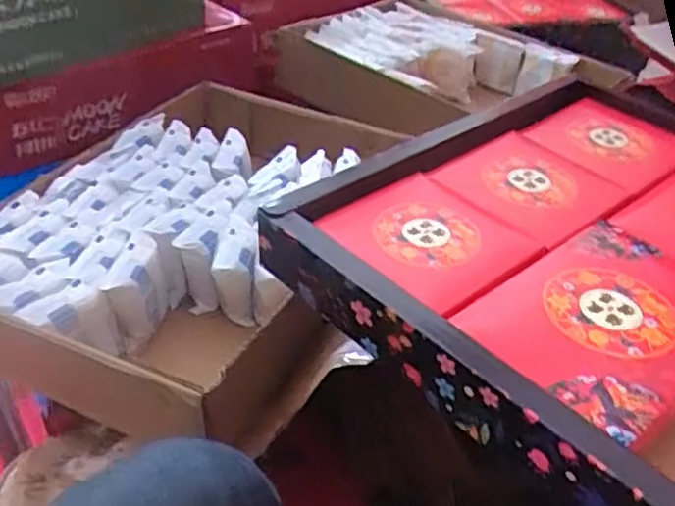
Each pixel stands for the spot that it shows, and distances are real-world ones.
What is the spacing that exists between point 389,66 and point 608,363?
772 mm

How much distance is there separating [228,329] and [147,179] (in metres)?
0.20

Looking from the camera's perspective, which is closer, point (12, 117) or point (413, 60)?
point (12, 117)

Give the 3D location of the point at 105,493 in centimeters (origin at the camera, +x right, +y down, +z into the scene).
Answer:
(-12.9, 13.4, 37.9)

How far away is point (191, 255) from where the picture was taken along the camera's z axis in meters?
0.63

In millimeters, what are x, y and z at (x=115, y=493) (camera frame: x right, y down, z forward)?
(-123, 133, 377)

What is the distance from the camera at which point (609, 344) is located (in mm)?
424

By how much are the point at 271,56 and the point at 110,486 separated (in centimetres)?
98.0

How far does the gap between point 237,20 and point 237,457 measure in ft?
2.81

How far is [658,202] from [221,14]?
747 mm

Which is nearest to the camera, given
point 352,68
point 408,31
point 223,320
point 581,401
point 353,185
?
point 581,401

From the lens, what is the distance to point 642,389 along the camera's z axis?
1.300 ft

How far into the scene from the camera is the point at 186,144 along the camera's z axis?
0.81 metres

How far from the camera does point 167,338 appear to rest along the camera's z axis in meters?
0.64

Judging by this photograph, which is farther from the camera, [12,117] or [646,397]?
[12,117]

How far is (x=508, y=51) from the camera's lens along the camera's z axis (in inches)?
46.07

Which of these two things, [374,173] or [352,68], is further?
[352,68]

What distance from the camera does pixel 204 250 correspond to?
2.101 feet

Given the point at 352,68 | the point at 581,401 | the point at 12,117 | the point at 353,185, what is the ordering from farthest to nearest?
the point at 352,68 → the point at 12,117 → the point at 353,185 → the point at 581,401

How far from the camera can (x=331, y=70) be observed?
1.05m

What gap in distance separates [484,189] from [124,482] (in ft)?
1.22

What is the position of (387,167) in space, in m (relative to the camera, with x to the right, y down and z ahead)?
(0.042, -0.073, 0.583)

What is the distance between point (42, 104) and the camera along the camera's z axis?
85.8cm
